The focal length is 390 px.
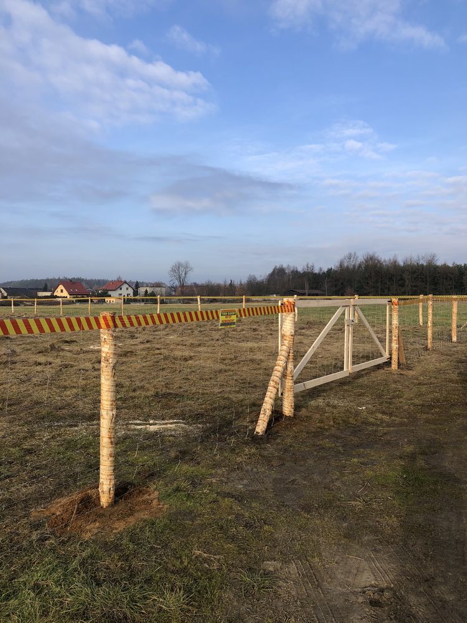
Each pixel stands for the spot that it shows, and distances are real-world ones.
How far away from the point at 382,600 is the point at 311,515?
3.02 feet

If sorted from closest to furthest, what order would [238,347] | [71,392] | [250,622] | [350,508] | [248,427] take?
[250,622], [350,508], [248,427], [71,392], [238,347]

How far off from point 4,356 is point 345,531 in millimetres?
10299

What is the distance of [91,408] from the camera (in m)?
6.13

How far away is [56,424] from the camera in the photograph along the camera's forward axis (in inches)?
212

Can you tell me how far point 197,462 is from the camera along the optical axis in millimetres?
4223

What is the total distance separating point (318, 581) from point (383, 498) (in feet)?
4.24

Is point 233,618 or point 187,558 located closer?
point 233,618

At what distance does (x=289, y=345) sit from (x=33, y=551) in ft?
12.5

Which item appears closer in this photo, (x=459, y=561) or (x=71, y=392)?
(x=459, y=561)

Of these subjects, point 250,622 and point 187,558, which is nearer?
point 250,622

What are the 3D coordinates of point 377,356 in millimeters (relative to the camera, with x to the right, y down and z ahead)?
(4069, 1274, 10891)

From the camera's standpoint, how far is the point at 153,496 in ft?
11.5

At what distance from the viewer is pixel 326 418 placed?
5770 millimetres

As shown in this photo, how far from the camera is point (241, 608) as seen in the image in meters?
2.27

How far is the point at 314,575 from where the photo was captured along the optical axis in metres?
2.56

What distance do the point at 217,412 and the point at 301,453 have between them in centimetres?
184

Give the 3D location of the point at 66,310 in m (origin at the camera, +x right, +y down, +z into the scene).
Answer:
(-13.67, -0.08, 31.55)

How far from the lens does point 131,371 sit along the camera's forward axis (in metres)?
8.72

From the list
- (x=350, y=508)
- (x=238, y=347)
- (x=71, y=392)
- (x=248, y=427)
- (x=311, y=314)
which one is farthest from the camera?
(x=311, y=314)

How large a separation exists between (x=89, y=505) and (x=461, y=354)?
428 inches

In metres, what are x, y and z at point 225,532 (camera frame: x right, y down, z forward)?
(-0.07, 1.72, 3.00)

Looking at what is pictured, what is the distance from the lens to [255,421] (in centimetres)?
564
